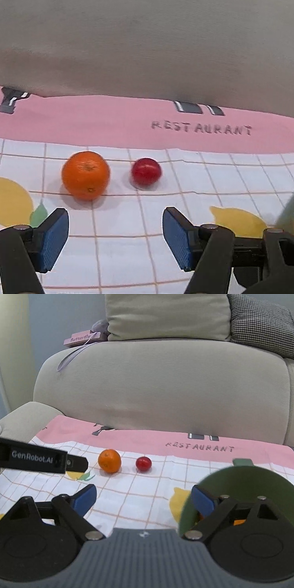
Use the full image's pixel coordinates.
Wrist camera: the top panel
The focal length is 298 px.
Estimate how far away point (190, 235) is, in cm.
10.6
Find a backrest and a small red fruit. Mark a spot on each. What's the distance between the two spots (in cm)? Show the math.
Backrest: at (94, 18), depth ≈ 39.6 cm
Small red fruit: at (147, 172), depth ≈ 30.8 cm
Gap across the image ≈ 21.7 cm
Depth gap = 39.6 - 30.8 = 8.8 cm
Straight-line distance = sqrt(gap across the image^2 + depth gap^2) = sqrt(21.7^2 + 8.8^2) = 23.4 cm
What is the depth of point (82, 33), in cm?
40.3
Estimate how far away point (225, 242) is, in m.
0.09
